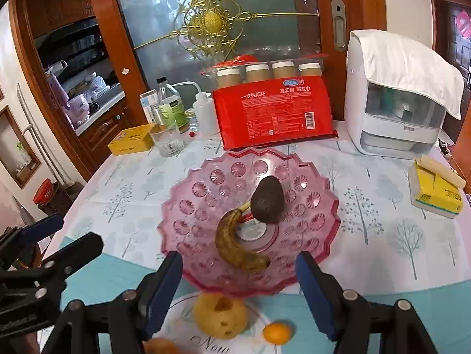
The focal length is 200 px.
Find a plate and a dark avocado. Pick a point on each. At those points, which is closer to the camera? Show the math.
Plate: at (226, 182), depth ~ 39.1 cm
Dark avocado: at (268, 197), depth ~ 32.3 cm
Compare the depths: 32.3 < 39.1
Answer: dark avocado
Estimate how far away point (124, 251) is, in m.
0.36
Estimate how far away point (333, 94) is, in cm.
48.6
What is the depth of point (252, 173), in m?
0.39
